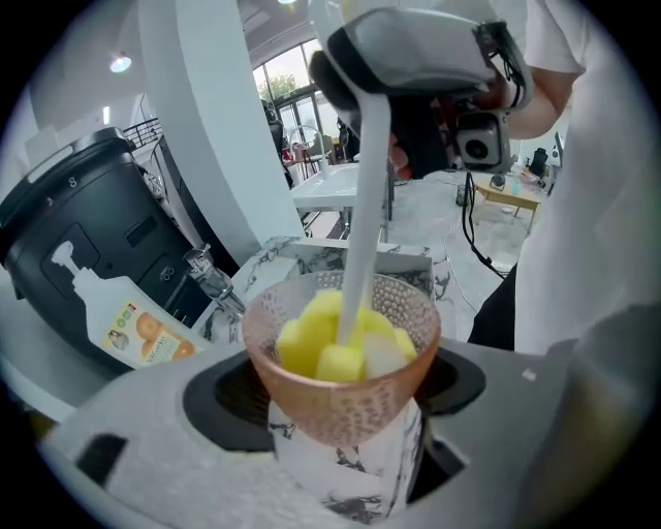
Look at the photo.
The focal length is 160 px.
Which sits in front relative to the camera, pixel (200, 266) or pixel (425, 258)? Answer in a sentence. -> Depth-wise, of pixel (200, 266) and pixel (425, 258), the nearer is pixel (200, 266).
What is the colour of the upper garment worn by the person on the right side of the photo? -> The upper garment is white.
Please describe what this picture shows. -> A wide-angle view shows a translucent pinkish bowl of yellow and white pieces in the foreground, with a person in white holding a grey and black device above it, and a white pump bottle and a large dark container to the left.
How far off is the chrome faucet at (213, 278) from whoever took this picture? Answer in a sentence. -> The camera is separated from the chrome faucet at (213, 278) by 20.1 cm.
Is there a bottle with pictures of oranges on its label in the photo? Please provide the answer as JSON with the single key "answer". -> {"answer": "yes"}
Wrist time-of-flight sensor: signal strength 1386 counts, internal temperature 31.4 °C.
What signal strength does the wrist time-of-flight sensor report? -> The sensor reports a signal strength of 1386 counts.
